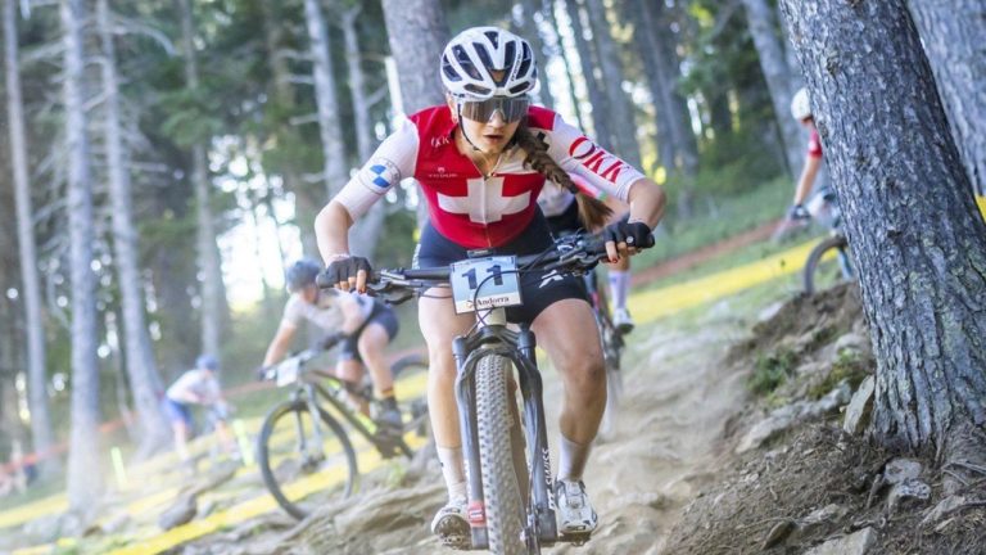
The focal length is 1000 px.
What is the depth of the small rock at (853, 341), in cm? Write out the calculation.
Edges: (833, 346), (869, 343)
Actual size ≈ 21.3 cm
Size in pixels = √((869 − 833)² + (346 − 343)²) = 36 px
Depth = focal length × actual size ÷ size in pixels = 1000 × 21.3 ÷ 36 = 591.7 cm
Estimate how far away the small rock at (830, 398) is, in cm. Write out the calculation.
Edges: (812, 414), (851, 387)
Actual size ≈ 24.6 cm
Size in pixels = √((851 − 812)² + (414 − 387)²) = 47 px
Depth = focal length × actual size ÷ size in pixels = 1000 × 24.6 ÷ 47 = 523.4 cm
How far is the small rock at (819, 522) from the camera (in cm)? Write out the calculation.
Edges: (795, 532), (849, 510)
Actual size ≈ 22.1 cm
Size in pixels = √((849 − 795)² + (532 − 510)²) = 58 px
Depth = focal length × actual size ÷ size in pixels = 1000 × 22.1 ÷ 58 = 381.0 cm
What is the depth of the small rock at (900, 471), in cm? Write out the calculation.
Edges: (883, 478), (923, 466)
Actual size ≈ 15.6 cm
Size in pixels = √((923 − 883)² + (478 − 466)²) = 42 px
Depth = focal length × actual size ÷ size in pixels = 1000 × 15.6 ÷ 42 = 371.4 cm
